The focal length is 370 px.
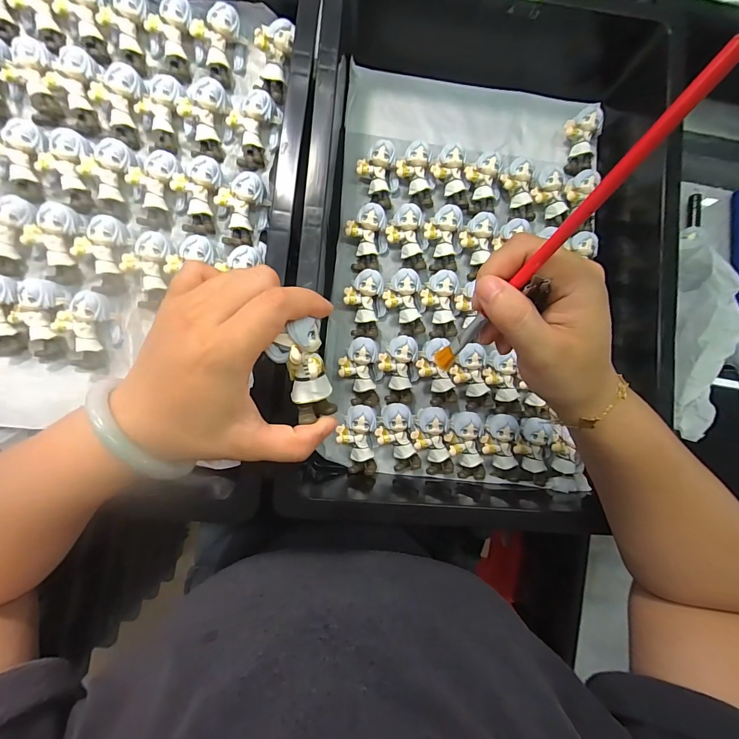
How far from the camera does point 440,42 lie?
41.4 cm

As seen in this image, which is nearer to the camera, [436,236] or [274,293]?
[274,293]

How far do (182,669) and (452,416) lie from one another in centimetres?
26.8

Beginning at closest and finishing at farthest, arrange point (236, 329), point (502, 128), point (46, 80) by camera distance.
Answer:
point (236, 329) → point (46, 80) → point (502, 128)

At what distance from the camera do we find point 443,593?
0.841ft

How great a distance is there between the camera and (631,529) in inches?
9.67

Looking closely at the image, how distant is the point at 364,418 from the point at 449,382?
87mm

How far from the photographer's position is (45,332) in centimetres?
30.5

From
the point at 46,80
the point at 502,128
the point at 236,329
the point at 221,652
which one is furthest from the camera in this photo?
the point at 502,128

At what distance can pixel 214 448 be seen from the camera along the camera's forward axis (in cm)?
18.6

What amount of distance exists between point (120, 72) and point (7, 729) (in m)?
0.433

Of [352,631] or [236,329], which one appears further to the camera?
[352,631]

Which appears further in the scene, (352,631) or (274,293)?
(352,631)

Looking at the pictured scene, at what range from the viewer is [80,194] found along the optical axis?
316 millimetres

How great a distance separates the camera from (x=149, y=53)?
1.111 feet

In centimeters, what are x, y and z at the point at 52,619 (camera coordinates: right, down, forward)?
(-47.0, 37.1, 56.2)

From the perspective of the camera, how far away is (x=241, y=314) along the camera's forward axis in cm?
17.1

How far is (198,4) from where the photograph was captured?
322 millimetres

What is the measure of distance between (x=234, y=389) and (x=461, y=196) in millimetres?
302

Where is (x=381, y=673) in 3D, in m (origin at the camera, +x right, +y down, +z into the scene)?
(0.007, 0.160, 0.194)

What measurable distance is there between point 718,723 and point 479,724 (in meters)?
0.121

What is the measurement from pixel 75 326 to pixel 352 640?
306 millimetres

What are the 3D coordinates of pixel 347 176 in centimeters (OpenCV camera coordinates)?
(-2.2, -19.3, 37.2)
